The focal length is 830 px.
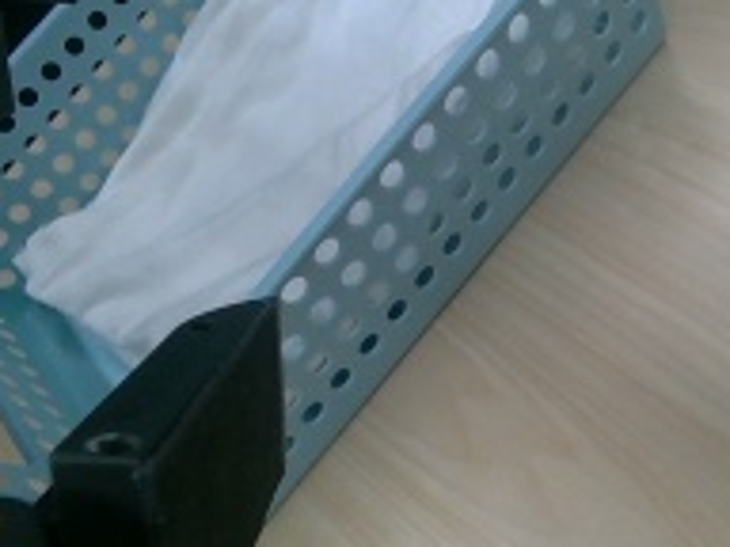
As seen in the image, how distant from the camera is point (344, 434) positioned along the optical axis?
30.2 cm

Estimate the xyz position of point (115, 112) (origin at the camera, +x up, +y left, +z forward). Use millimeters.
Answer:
(75, 114, 404)

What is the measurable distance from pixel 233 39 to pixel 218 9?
18mm

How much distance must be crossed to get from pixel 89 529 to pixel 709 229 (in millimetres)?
241

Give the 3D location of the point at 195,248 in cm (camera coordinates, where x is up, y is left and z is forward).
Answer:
(1.0, 6.9, 35.5)

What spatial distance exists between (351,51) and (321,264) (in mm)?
152

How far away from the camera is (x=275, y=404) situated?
9.9 cm

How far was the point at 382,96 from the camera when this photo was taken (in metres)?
0.34

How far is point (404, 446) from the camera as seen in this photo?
28.7 centimetres

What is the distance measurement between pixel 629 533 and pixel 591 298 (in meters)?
0.08

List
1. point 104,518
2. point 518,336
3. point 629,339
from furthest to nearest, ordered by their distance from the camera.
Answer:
point 518,336 → point 629,339 → point 104,518

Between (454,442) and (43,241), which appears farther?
(43,241)

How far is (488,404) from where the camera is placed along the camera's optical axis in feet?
0.91

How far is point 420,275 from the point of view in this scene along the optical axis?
291 mm

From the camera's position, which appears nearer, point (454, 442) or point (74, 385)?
point (454, 442)

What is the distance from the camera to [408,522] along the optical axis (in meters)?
0.27

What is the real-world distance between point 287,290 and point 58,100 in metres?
0.19

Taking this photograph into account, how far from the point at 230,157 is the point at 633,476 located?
225mm

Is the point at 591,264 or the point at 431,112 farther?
the point at 591,264

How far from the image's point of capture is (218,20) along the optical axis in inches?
15.46

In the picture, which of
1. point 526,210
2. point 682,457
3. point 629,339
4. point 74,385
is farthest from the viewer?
point 74,385

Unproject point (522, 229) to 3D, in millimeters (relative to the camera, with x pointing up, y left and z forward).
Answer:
(16, -59, 302)

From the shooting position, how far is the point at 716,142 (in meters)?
0.28
